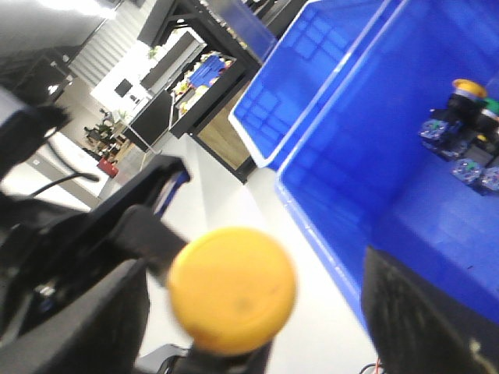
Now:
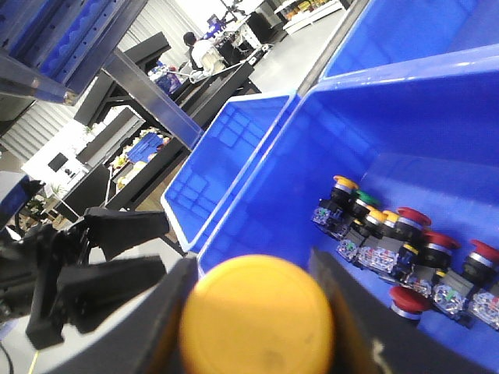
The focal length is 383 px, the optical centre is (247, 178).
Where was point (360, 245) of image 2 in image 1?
[486, 165]
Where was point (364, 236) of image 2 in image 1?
[493, 154]
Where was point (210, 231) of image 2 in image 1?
[290, 147]
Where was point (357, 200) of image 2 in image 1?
[483, 110]
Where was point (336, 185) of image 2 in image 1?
[456, 92]
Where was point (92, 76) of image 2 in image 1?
out of view
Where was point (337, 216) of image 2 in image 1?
[455, 130]
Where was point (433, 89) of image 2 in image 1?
out of view
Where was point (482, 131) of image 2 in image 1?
out of view
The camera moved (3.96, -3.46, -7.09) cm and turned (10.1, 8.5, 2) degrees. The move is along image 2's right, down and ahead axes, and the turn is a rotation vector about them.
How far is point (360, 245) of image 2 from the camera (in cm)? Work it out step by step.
In image 1: (486, 165)
Lens distortion: small
Without the rotation = (486, 165) rotated by (-10.1, -8.5, -2) degrees = (415, 225)
Disparity in x = 415 - 360 = 55 px
Pixels from centre = 415 - 247 = 168 px
Depth = (focal length * move right - pixels from centre * move ahead) / disparity = (383 * 3.96 - 168 * (-7.09)) / 55 = (1516.68 - (-1191.12)) / 55 = 2707.8 / 55 = 49.2 cm
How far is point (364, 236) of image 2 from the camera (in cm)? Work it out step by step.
In image 1: (493, 154)
Lens distortion: small
Without the rotation = (493, 154) rotated by (-10.1, -8.5, -2) degrees = (420, 214)
Disparity in x = 420 - 364 = 56 px
Pixels from centre = 420 - 247 = 173 px
Depth = (focal length * move right - pixels from centre * move ahead) / disparity = (383 * 3.96 - 173 * (-7.09)) / 56 = (1516.68 - (-1226.57)) / 56 = 2743.25 / 56 = 49.0 cm
